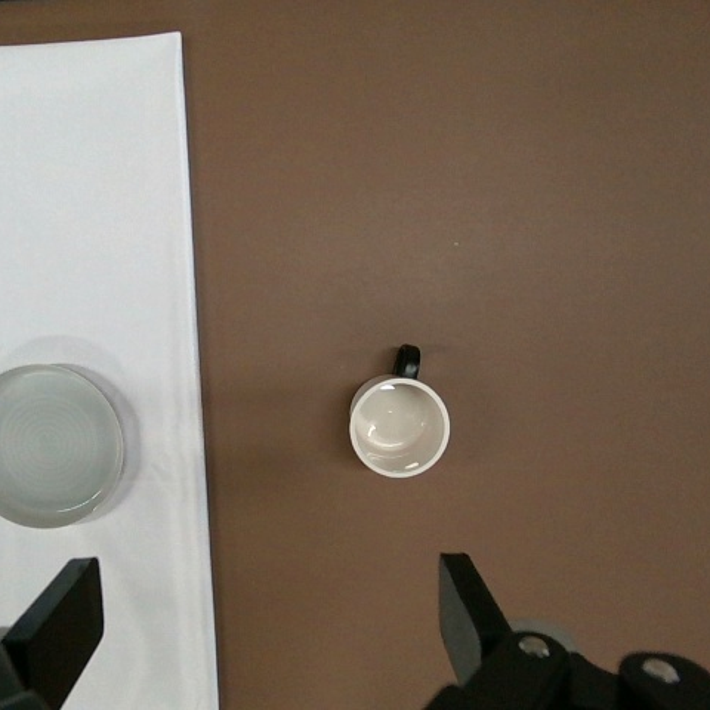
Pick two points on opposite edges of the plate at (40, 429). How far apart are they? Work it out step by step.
True size ~ 18.1 cm
Edges: (40, 366), (40, 527)
Size in the image = 527 - 366 = 161 px
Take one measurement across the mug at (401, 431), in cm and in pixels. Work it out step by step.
True size ~ 10.2 cm
Edges: (376, 377), (421, 472)
Size in the image = sqrt((421 - 376)**2 + (472 - 377)**2) = 105 px
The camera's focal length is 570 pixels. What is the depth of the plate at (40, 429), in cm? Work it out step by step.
Distance from the camera = focal length * true size / size in the image = 570 * 18.1 / 161 = 64.1 cm
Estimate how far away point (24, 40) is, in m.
0.614
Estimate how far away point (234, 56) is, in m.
0.608
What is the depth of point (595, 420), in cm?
62.5
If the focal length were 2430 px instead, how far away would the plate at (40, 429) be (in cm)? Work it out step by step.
Distance from the camera = focal length * true size / size in the image = 2430 * 18.1 / 161 = 273.2 cm
